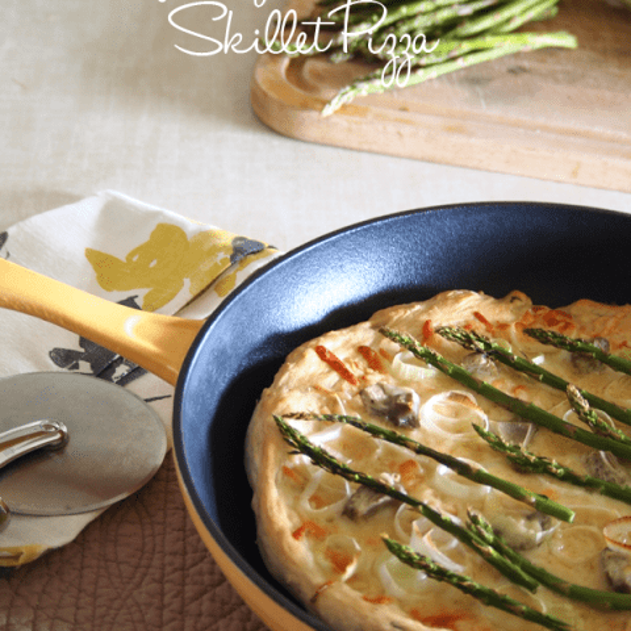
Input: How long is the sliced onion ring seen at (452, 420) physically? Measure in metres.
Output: Maybe 0.032 metres.
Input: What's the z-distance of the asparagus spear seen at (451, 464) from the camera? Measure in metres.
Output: 0.480 metres from the camera.
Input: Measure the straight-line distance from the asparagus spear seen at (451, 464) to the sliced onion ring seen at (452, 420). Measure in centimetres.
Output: 4.1 centimetres or so.
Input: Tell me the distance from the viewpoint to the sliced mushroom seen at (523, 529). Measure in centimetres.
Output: I'd say 46.5 centimetres.
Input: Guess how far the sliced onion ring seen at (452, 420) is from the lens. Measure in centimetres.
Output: Depth: 51.7 centimetres.
